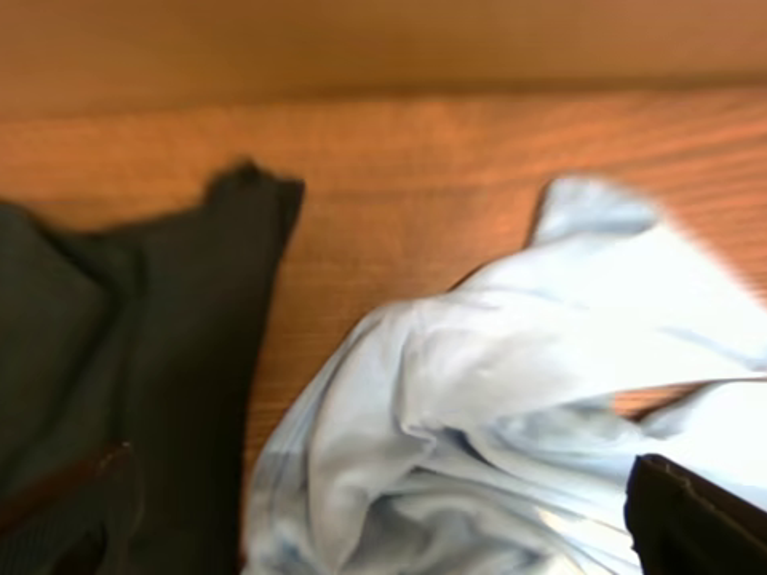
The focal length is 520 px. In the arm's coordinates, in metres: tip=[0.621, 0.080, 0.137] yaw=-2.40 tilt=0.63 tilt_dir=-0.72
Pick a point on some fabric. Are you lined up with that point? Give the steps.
Fabric: at (446, 457)
Where the gripper would land if lowered vertically: (407, 422)
Offset right in the picture ≈ 0.016 m
Offset up in the picture ≈ -0.015 m
Picture right, in the arm's axes = (cos(yaw), sin(yaw)) = (cos(-2.40), sin(-2.40)) = (-0.737, -0.675)
Picture up, in the arm's axes = (-sin(yaw), cos(yaw)) = (0.675, -0.737)
Move = offset right × picture right + offset up × picture up = 0.016 × (-0.737, -0.675) + (-0.015) × (0.675, -0.737) = (-0.022, 0.000) m
New position = tip + move = (0.621, 0.080) + (-0.022, 0.000) = (0.599, 0.080) m
Length of the move = √((-0.022)² + 0.000²) = 0.022 m
Lined up (within 0.02 m)? 0.022 ≥ 0.02, so no
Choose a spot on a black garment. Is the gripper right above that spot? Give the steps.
Black garment: at (67, 342)
Where the gripper would land if lowered vertically: (407, 422)
Offset right in the picture ≈ -0.150 m
Offset up in the picture ≈ 0.032 m
Picture right, in the arm's axes = (cos(yaw), sin(yaw)) = (cos(-2.40), sin(-2.40)) = (-0.737, -0.675)
Picture up, in the arm's axes = (-sin(yaw), cos(yaw)) = (0.675, -0.737)
Move = offset right × picture right + offset up × picture up = -0.150 × (-0.737, -0.675) + 0.032 × (0.675, -0.737) = (0.132, 0.078) m
New position = tip + move = (0.621, 0.080) + (0.132, 0.078) = (0.753, 0.158) m
Length of the move = √(0.132² + 0.078²) = 0.153 m
Lined up (within 0.02 m)? 0.153 ≥ 0.02, so no
